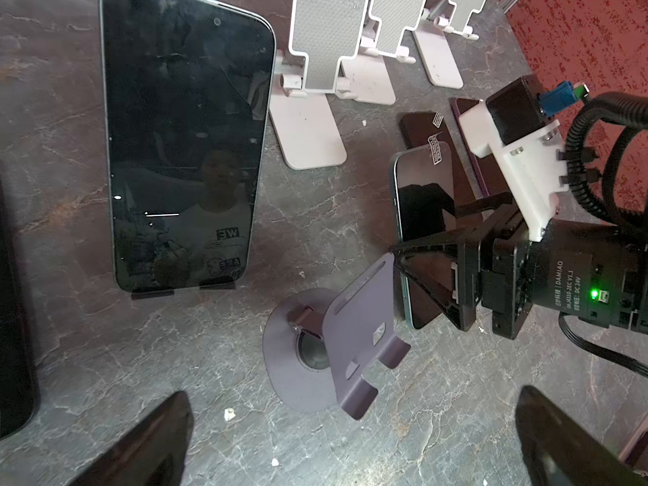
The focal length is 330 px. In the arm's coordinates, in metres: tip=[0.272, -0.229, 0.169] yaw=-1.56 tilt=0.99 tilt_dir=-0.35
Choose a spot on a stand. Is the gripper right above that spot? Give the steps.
Stand: at (334, 349)
Going straight down, the gripper lands at: (238, 396)
Gap right in the image ≈ 0.028 m
Gap up in the image ≈ 0.022 m
Image right, in the arm's axes = (cos(yaw), sin(yaw)) = (cos(-1.56), sin(-1.56)) = (0.011, -1.000)
Image up, in the arm's axes = (-sin(yaw), cos(yaw)) = (1.000, 0.011)
Move = gap right · image right + gap up · image up = 0.028 · (0.011, -1.000) + 0.022 · (1.000, 0.011) = (0.022, -0.028) m
Target = tip + move = (0.272, -0.229) + (0.022, -0.028) = (0.294, -0.257) m
Distance to move = √(0.022² + (-0.028)²) = 0.036 m
Lined up (within 0.02 m)? 0.036 ≥ 0.02, so no
